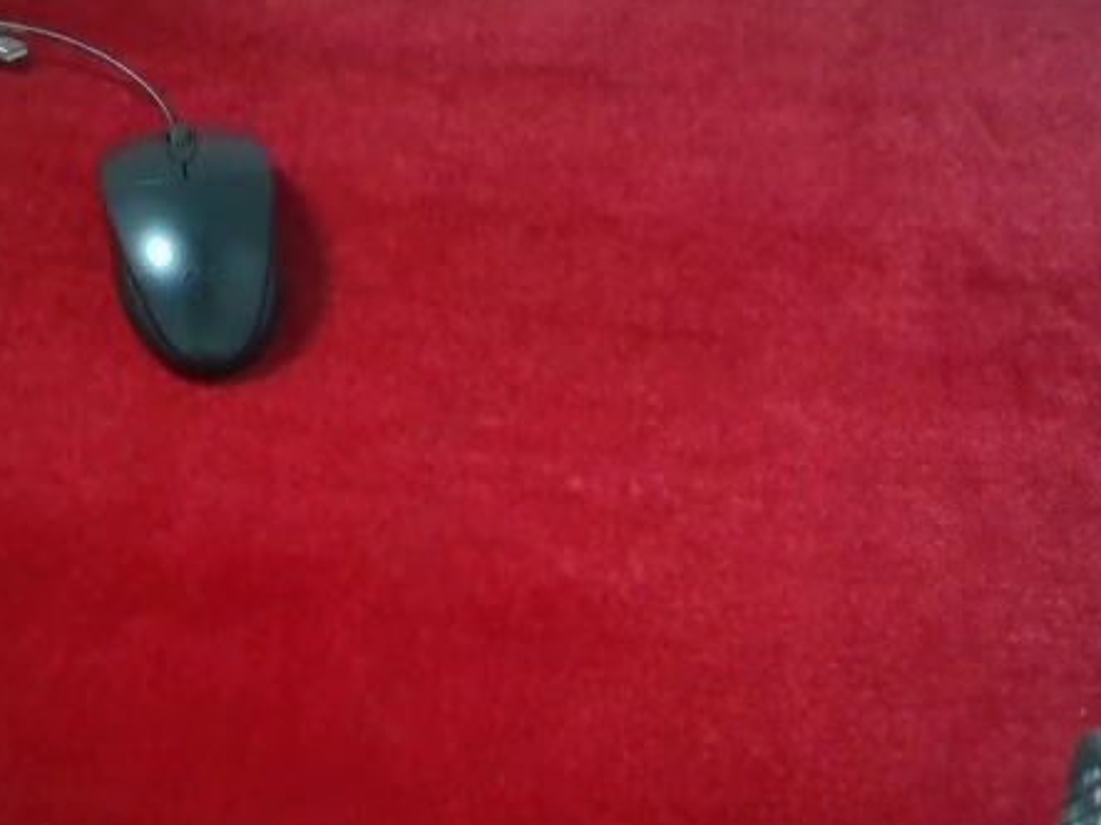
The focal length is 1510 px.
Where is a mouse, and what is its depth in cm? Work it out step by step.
Pixel: (190, 192)
Endpoints: (114, 265), (271, 238)
Size in pixels = √((271 - 114)² + (265 - 238)²) = 159 px
Real size ≈ 5.0 cm
Depth = focal length · real size / size in pixels = 1510 · 5.0 / 159 = 47.5 cm
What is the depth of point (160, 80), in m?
0.585
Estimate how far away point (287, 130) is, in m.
0.568
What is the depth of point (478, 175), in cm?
55.4
